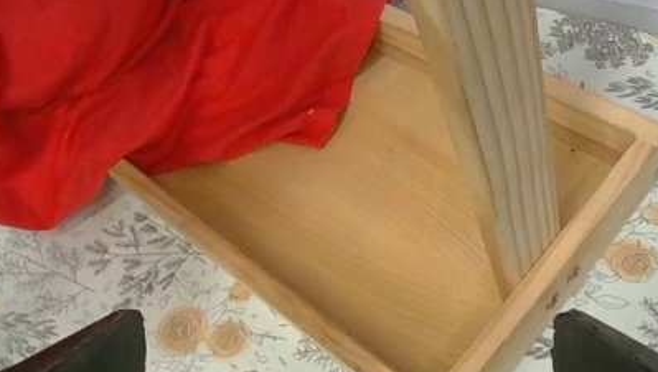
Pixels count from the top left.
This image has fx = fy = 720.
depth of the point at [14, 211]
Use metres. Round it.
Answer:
Somewhere near 0.59 metres.
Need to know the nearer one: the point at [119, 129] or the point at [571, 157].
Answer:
I'd say the point at [571, 157].
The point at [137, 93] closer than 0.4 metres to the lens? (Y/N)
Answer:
N
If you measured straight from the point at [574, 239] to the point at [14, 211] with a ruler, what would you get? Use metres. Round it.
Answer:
0.44 metres
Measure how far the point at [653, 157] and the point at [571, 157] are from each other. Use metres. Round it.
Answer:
That's roughly 0.07 metres.
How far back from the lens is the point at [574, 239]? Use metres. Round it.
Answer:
The depth is 0.42 metres.
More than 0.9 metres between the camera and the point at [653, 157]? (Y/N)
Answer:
N
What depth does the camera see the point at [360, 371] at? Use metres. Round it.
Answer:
Looks like 0.42 metres.
